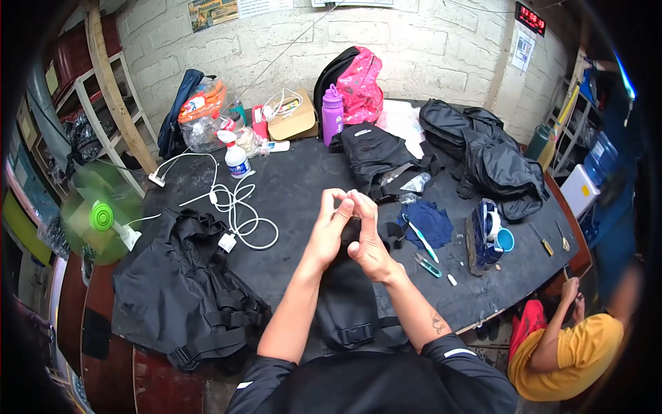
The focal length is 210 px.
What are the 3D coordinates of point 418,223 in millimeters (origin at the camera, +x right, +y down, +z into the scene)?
(280, 52, 603)

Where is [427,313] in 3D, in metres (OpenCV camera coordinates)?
(0.176, 0.186, 0.305)

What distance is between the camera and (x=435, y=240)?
0.561m

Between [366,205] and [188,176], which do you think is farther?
[188,176]

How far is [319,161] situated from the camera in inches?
30.78

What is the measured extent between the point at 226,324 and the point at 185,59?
1.317m

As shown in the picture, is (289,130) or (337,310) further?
(289,130)

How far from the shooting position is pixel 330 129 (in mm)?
758

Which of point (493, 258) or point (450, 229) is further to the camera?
point (450, 229)

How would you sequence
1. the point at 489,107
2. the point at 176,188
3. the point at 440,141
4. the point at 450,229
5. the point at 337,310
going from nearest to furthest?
1. the point at 337,310
2. the point at 450,229
3. the point at 176,188
4. the point at 440,141
5. the point at 489,107

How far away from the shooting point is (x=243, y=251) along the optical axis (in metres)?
0.564

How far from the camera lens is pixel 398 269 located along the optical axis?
0.324 meters

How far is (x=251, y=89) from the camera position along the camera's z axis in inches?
40.98

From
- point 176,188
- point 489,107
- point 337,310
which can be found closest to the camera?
point 337,310

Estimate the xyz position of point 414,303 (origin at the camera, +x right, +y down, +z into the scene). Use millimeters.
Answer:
(145, 161, 304)

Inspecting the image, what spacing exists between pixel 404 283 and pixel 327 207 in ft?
0.583

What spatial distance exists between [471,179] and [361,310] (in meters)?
0.609

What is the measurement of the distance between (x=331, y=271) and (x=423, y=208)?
391 mm

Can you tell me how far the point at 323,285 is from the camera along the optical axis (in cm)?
38.9

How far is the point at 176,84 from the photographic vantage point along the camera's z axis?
90.2cm

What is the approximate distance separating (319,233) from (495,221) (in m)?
0.512

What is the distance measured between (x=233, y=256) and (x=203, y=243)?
0.122m

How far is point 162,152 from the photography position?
2.562 feet
